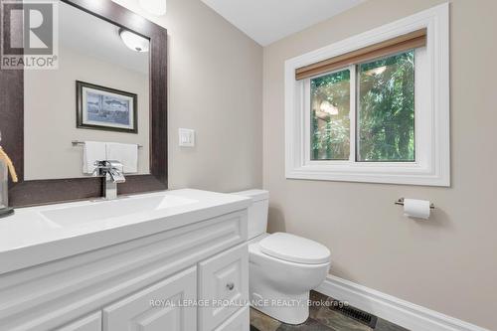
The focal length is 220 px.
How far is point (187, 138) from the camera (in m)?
1.391
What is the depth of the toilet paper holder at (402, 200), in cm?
135.5
